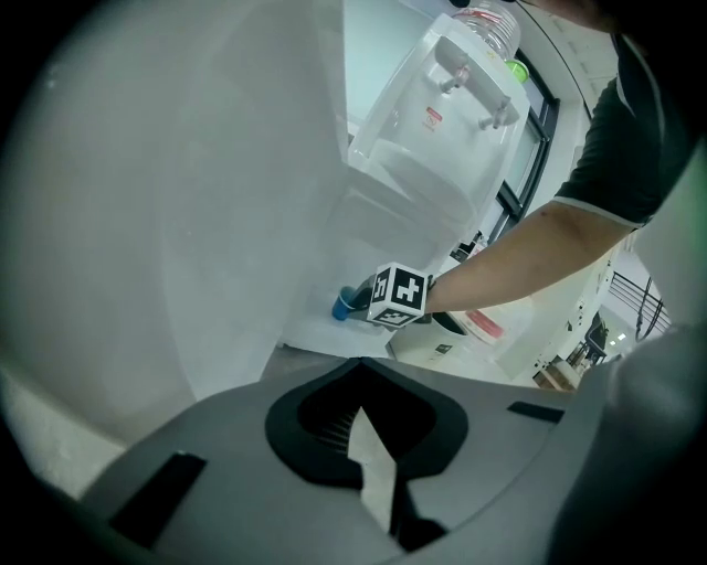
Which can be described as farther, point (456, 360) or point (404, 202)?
point (456, 360)

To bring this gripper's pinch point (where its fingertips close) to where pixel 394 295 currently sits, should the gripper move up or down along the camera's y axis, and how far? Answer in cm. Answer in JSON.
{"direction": "up", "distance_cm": 3.1}

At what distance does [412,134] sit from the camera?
21.8 cm

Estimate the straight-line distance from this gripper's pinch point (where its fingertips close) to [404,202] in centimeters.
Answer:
24.3

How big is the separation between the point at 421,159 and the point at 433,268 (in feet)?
0.77

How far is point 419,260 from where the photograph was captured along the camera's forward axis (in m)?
0.35

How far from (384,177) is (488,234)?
1402mm

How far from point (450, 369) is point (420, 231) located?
1.825ft

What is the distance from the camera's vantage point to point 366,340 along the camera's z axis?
457mm

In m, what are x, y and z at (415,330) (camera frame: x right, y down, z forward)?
(0.180, 0.154, 0.465)

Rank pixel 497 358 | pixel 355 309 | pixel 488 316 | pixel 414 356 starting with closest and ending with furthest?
1. pixel 355 309
2. pixel 414 356
3. pixel 488 316
4. pixel 497 358

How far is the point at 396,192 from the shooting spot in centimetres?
23.7

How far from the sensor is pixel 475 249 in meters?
0.83

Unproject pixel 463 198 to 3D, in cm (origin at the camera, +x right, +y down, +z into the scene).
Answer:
(18.0, -13.4, 23.3)

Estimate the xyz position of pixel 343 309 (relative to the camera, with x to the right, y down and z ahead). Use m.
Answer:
(-0.029, 0.075, 0.398)

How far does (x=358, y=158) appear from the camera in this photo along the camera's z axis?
0.680 ft

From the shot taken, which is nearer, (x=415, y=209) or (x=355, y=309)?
(x=415, y=209)

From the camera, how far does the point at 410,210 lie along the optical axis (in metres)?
0.27

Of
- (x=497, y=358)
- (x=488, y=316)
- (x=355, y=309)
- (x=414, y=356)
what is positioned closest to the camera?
(x=355, y=309)

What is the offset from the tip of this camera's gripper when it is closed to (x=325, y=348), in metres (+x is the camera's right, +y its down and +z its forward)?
(-0.082, 0.120, 0.284)

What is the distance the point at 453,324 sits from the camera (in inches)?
19.94

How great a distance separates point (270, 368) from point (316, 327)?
143mm

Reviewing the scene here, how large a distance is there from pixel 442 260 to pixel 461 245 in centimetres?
77.4

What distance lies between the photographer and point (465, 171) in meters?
0.26

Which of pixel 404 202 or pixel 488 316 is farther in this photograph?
pixel 488 316

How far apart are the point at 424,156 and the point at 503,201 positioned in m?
1.31

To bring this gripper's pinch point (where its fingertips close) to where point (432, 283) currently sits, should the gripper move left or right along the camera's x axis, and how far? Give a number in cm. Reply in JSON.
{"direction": "right", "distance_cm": 11.8}
